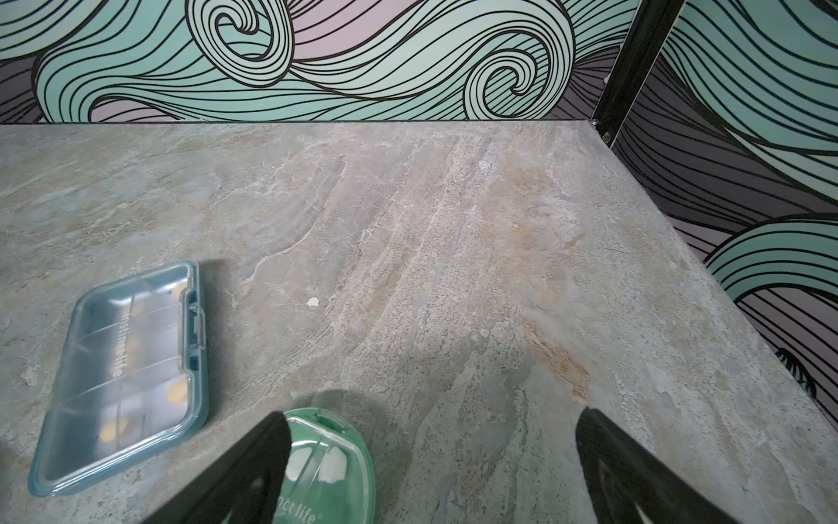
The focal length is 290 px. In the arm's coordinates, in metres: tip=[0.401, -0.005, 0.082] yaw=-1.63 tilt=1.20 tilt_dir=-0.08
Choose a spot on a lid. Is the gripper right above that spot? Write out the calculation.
Lid: pixel (129, 402)
Spot straight below the gripper: (418, 472)
Error right in the picture: about -0.164 m
Error up in the picture: about 0.027 m
Picture right, in the arm's axes = (cos(yaw), sin(yaw)) = (cos(-1.63), sin(-1.63)) = (-0.059, -0.998)
Picture up, in the arm's axes = (-sin(yaw), cos(yaw)) = (0.998, -0.059)
Move = error right * picture right + error up * picture up = -0.164 * (-0.059, -0.998) + 0.027 * (0.998, -0.059) = (0.037, 0.162) m
New position = tip + move = (0.401, -0.005) + (0.037, 0.162) = (0.438, 0.157) m
Distance to move = sqrt(0.037^2 + 0.162^2) = 0.166 m
Lined up (within 0.02 m)? 0.166 >= 0.02, so no
